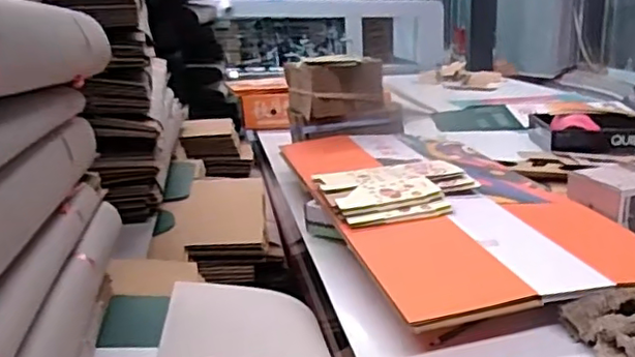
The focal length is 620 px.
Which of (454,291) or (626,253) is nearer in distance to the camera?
(454,291)

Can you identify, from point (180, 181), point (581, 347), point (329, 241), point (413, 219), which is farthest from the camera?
point (180, 181)

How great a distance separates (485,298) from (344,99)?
830 millimetres

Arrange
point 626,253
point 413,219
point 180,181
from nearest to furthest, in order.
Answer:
point 626,253, point 413,219, point 180,181

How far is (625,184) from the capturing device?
0.941 metres

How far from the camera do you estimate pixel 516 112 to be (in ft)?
6.815

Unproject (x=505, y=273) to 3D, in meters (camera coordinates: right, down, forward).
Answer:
(0.228, 0.114, 0.721)

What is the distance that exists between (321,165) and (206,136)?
0.575 m

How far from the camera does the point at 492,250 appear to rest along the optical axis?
787mm

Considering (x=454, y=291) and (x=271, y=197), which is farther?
(x=271, y=197)

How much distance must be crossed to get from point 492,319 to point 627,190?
0.408 meters

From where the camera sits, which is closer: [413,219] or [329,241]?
[413,219]

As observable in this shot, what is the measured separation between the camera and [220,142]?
5.986ft

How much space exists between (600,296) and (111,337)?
54.3 centimetres

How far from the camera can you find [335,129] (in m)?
1.475

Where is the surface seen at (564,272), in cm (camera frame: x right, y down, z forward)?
(30.0, 11.3, 71.4)

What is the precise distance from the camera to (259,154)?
73.23 inches

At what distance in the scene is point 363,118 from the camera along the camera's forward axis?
1470 mm

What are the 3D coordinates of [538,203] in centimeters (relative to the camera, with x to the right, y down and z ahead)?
(37.1, 4.0, 100.1)

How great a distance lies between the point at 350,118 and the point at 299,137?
13.2 cm

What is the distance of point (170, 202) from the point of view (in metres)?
1.350

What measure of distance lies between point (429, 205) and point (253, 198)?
1.821 feet

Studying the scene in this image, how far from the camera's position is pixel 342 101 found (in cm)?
143.6
